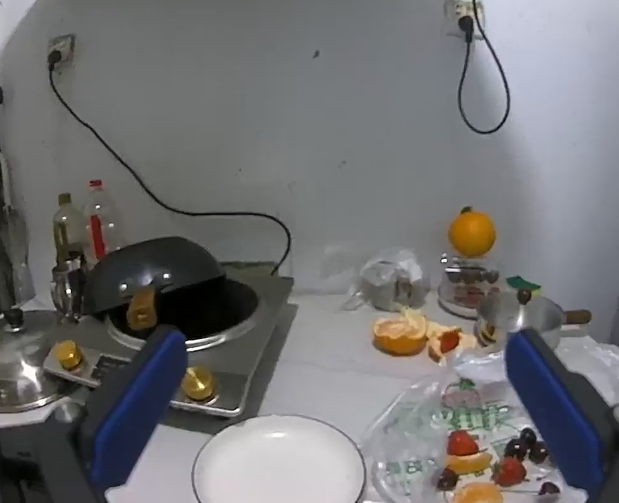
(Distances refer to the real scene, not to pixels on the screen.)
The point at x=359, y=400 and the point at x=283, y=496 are 21 cm apart.
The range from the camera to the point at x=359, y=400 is 52 cm.
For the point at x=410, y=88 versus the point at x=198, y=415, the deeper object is the point at x=410, y=88.
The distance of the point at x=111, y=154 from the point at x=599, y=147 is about 123 cm.
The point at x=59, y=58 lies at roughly 75 cm from the camera.
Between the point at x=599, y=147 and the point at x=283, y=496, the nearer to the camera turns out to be the point at x=283, y=496.
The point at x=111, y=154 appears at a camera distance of 83 cm.
